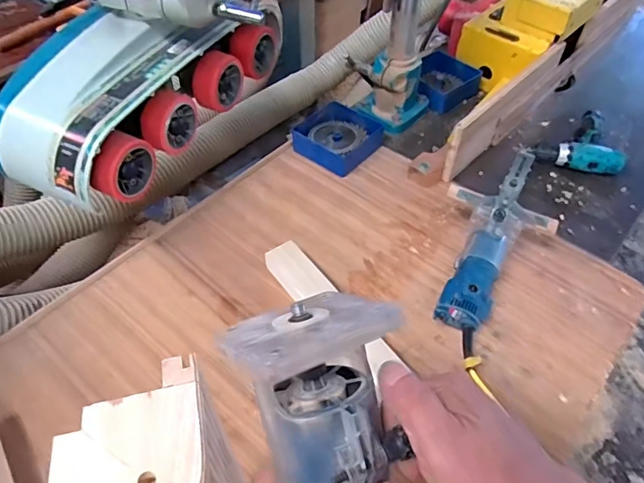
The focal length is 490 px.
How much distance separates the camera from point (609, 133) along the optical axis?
1083 millimetres

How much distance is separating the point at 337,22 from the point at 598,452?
2.13 m

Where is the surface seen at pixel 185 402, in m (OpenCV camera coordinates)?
(-0.094, 0.110, 0.334)

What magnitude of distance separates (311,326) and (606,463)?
150.9 centimetres

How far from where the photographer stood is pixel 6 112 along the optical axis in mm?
782

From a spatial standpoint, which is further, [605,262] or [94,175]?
[605,262]

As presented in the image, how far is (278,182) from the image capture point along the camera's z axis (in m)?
1.01

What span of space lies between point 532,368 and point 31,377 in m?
0.76

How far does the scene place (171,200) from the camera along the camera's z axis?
71.45 inches

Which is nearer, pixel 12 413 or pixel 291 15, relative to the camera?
pixel 12 413

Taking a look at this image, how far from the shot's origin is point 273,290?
2.721 feet

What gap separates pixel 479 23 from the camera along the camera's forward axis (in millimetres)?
1111

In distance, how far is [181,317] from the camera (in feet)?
2.63

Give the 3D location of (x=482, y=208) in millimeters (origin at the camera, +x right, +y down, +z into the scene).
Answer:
(275, -57, 838)

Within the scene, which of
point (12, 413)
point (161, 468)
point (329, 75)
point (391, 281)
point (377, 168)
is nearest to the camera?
point (161, 468)

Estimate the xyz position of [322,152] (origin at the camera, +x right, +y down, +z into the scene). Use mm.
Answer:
(1, -185, 1015)

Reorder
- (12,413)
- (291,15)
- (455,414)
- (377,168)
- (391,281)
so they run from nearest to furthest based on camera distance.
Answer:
(455,414), (12,413), (391,281), (377,168), (291,15)

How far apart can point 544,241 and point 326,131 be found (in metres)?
0.49

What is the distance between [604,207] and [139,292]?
89.1cm

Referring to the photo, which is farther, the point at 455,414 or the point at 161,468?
the point at 161,468

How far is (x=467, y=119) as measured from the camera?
913 millimetres

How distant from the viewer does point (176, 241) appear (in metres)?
0.91

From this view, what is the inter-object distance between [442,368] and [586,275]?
329mm
